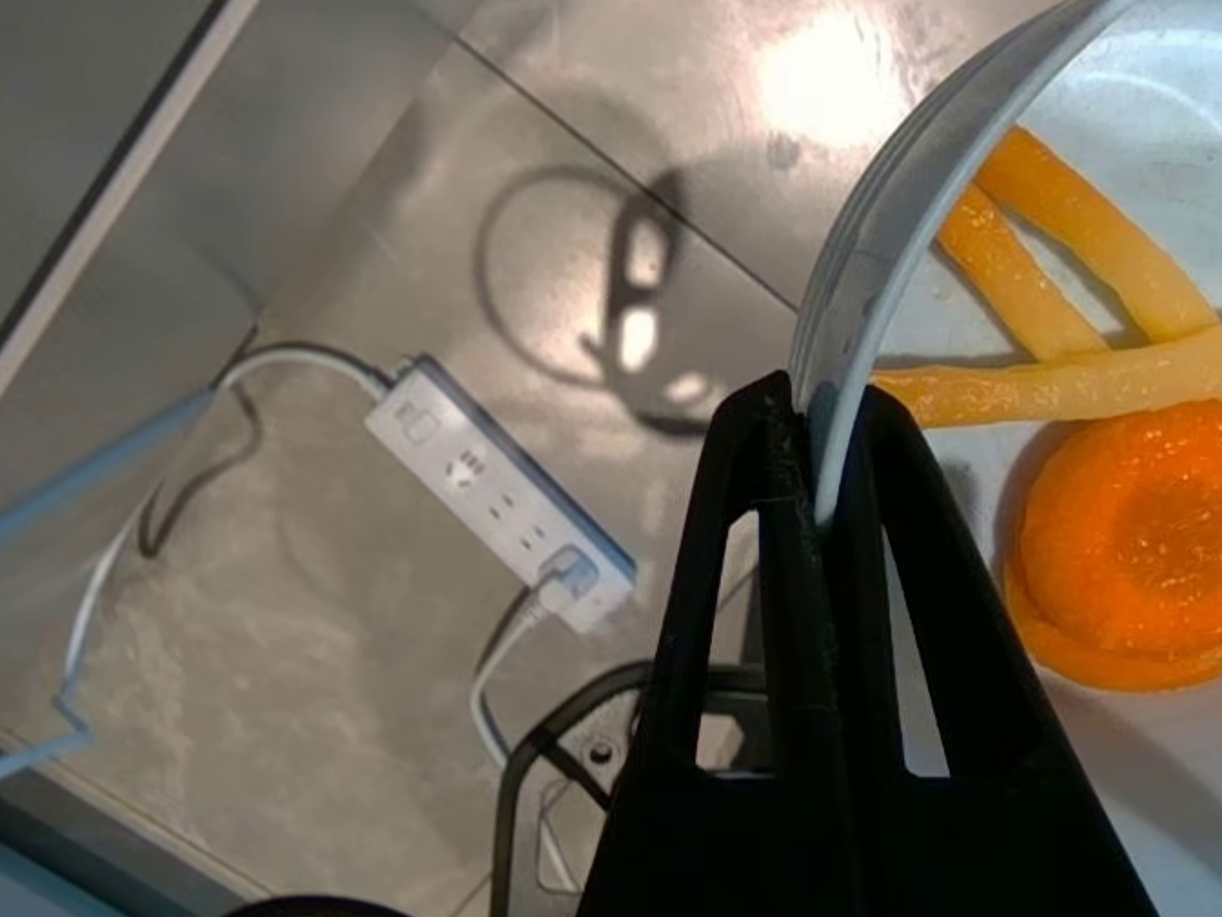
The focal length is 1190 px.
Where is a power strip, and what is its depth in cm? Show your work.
Pixel: (436, 429)
Endpoints: (393, 386), (615, 609)
Size in pixels = √((615 - 393)² + (609 - 386)²) = 315 px
Actual size ≈ 21.2 cm
Distance from the camera = focal length × actual size / size in pixels = 1190 × 21.2 / 315 = 80.1 cm
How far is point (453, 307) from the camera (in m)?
0.79
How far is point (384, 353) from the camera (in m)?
0.80
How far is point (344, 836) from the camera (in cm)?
91.7
